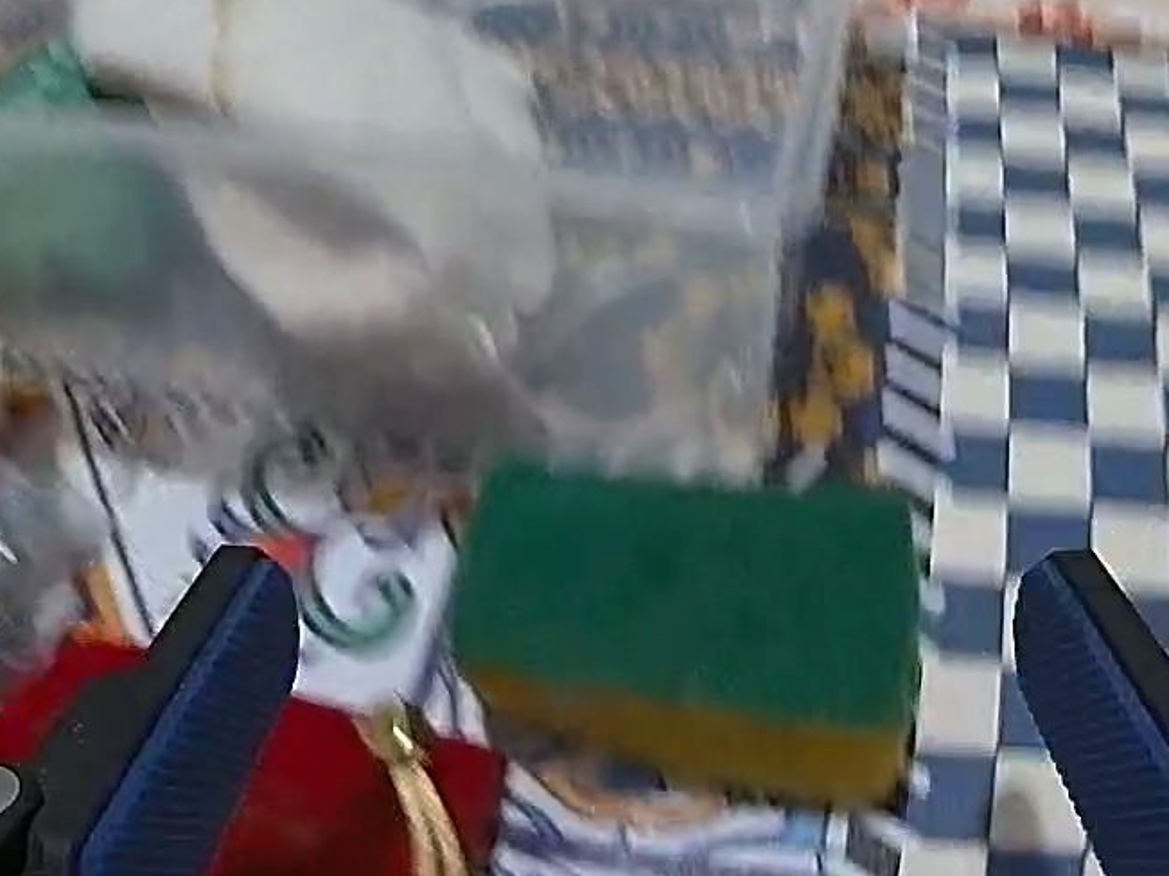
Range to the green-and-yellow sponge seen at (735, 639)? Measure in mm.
139
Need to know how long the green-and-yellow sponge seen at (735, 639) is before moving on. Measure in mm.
61
